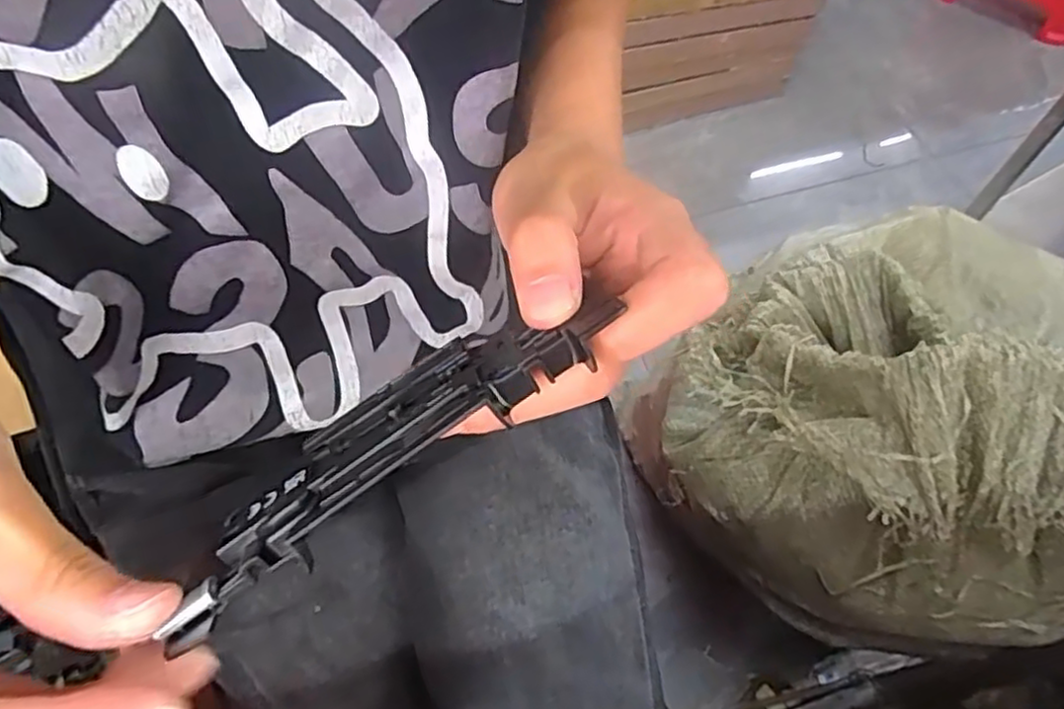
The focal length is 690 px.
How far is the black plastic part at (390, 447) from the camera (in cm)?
16.6
